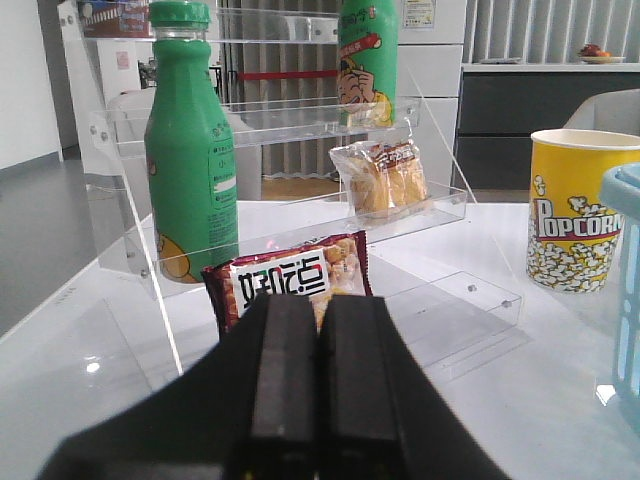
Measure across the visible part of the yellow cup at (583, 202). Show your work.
Physical span ~ 19.4 cm
Opposite edges: (580, 291), (586, 130)
Span in pixels = sqrt((586 - 580)**2 + (291 - 130)**2) = 161 px
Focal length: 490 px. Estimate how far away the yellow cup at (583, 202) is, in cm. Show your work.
Distance from the camera = focal length * physical span / span in pixels = 490 * 19.4 / 161 = 59.0 cm
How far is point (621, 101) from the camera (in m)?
1.541
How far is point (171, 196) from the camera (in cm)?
36.7
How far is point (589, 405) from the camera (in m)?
0.399
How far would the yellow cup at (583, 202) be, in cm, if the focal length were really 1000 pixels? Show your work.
Distance from the camera = focal length * physical span / span in pixels = 1000 * 19.4 / 161 = 120.5 cm
